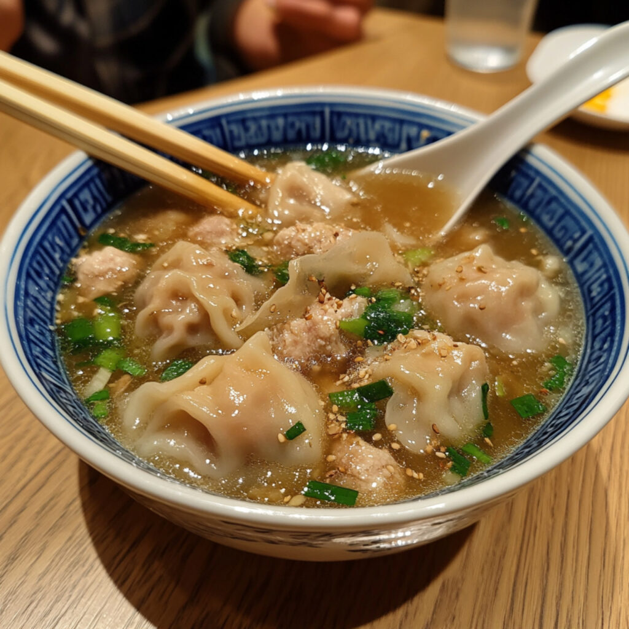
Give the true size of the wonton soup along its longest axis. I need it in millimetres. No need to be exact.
161

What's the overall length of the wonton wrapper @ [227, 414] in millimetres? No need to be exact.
55

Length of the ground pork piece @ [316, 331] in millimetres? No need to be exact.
31

